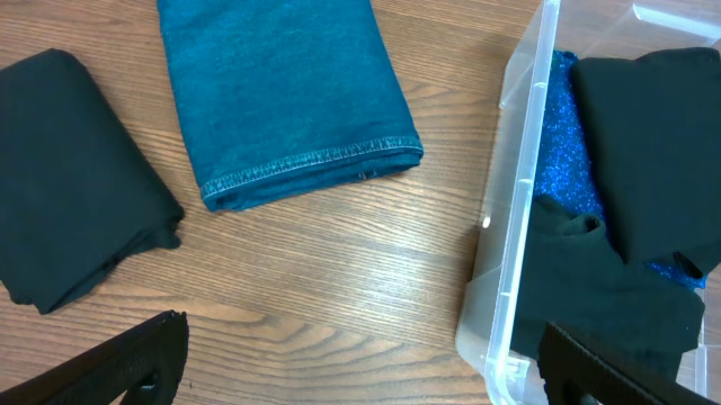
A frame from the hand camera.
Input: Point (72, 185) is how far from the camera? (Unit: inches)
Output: About 13.1 inches.
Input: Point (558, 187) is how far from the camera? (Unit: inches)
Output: About 14.1 inches.
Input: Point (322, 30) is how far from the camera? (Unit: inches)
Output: About 14.2 inches.
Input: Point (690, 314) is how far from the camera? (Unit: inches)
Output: About 13.2 inches.
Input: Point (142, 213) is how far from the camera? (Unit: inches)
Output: About 13.0 inches.
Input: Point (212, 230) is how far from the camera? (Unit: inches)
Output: About 14.4 inches.
